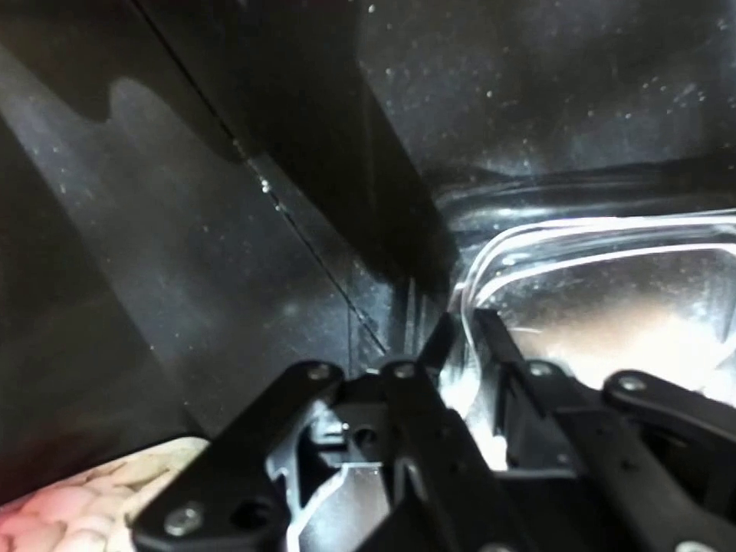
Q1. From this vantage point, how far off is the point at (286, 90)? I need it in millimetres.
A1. 135 millimetres

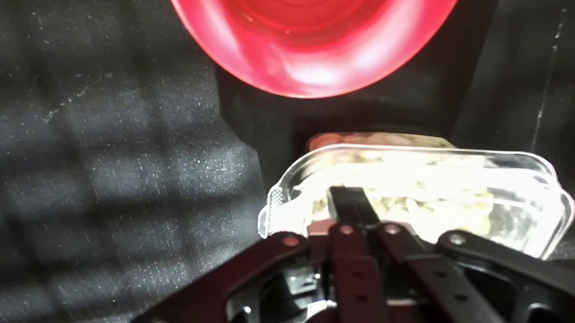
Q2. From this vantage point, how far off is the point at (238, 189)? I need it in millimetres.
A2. 253 millimetres

